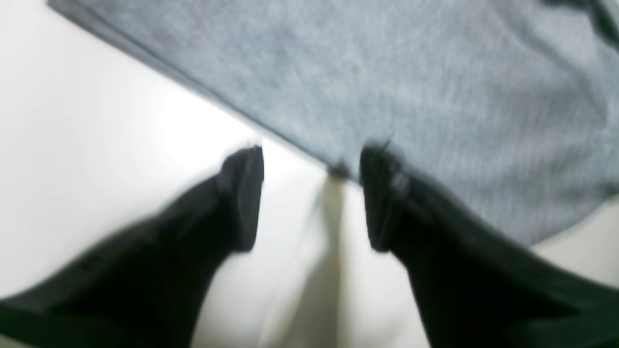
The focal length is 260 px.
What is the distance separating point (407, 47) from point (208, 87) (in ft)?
0.383

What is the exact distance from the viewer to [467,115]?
174 millimetres

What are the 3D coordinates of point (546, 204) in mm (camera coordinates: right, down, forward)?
(182, 22, 205)

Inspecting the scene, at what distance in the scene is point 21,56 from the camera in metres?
0.097

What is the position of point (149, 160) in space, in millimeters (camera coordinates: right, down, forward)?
(-71, -7, 112)

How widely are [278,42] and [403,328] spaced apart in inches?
6.97

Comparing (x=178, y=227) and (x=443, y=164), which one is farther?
(x=443, y=164)

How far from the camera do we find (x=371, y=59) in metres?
0.148

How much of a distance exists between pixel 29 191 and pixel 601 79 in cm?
39.3

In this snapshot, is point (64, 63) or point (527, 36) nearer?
point (64, 63)

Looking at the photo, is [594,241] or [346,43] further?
[594,241]

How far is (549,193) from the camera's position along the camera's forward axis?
20.6 cm

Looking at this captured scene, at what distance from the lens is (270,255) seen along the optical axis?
130mm

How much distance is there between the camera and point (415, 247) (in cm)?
7.4

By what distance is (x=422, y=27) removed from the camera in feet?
0.525

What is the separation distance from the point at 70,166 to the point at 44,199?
0.051ft

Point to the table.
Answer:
[72,145]

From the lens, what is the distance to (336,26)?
140 millimetres
